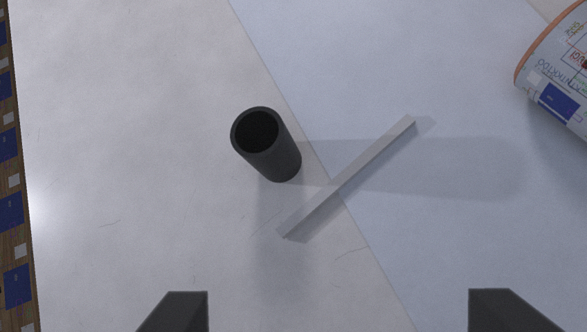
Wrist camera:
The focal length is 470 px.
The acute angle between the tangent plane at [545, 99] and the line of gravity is 1°.
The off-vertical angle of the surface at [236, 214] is 90°.
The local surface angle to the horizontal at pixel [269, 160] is 89°.
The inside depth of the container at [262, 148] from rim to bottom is 6.1cm.
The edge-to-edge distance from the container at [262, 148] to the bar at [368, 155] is 2.6cm.
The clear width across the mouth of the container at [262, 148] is 3.3cm.
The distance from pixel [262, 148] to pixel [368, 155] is 8.6cm.
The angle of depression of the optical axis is 66°.
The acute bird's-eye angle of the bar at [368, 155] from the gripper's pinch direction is 39°.
